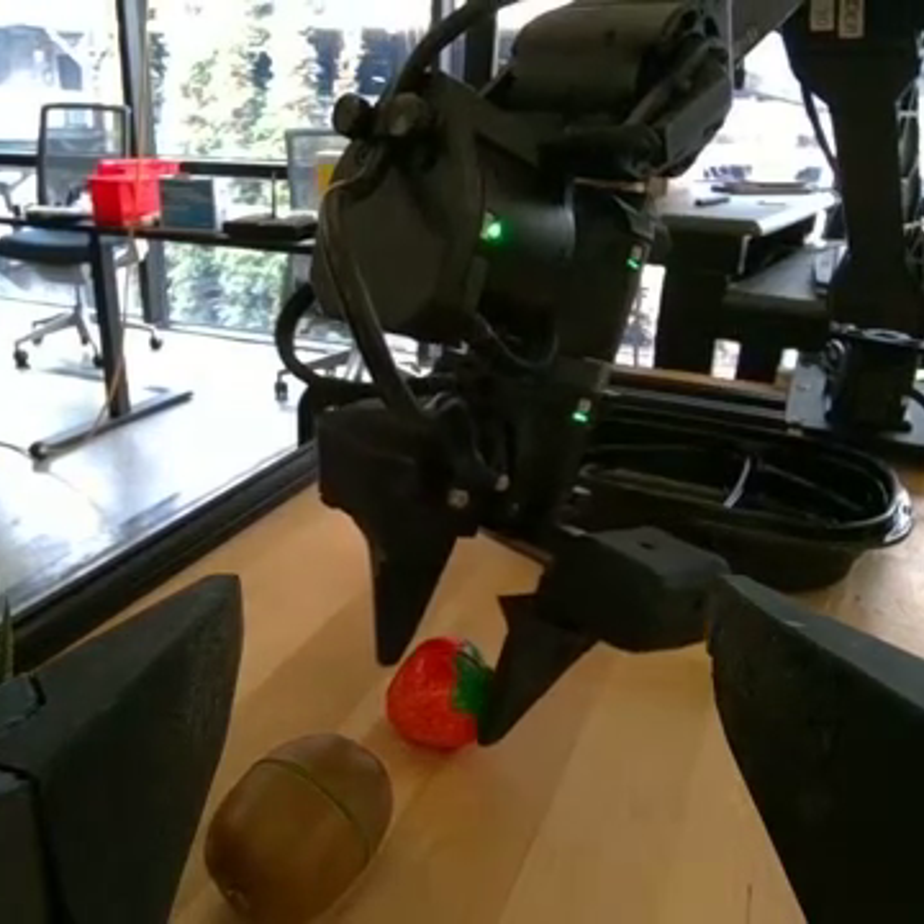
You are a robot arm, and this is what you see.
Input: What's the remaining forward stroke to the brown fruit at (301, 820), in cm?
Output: 10.6
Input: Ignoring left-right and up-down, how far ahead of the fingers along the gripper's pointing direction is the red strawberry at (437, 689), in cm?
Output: 18.5
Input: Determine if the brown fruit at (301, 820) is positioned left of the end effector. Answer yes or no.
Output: Yes
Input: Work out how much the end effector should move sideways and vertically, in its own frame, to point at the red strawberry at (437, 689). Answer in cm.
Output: right: 0.3, then down: 14.0
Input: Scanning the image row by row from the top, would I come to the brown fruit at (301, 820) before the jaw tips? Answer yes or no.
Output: No
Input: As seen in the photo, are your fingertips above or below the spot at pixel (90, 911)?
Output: Above
